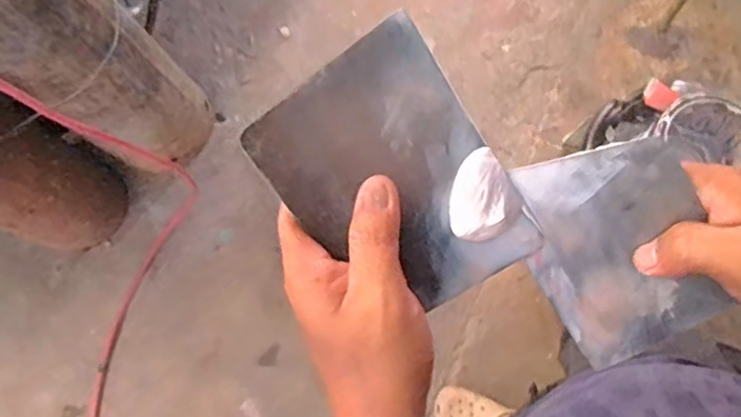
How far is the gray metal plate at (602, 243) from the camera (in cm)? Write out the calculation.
Endpoints: (587, 151), (651, 349)
Actual size ≈ 11.1 cm
Size in pixels = √((651 - 587)² + (349 - 151)²) = 208 px
Focal length ≈ 630 px
Depth = focal length · actual size / size in pixels = 630 · 11.1 / 208 = 33.6 cm
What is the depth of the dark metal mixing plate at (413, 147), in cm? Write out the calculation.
Endpoints: (318, 71), (479, 284)
Actual size ≈ 13.1 cm
Size in pixels = √((479 - 318)² + (284 - 71)²) = 267 px
Depth = focal length · actual size / size in pixels = 630 · 13.1 / 267 = 30.9 cm
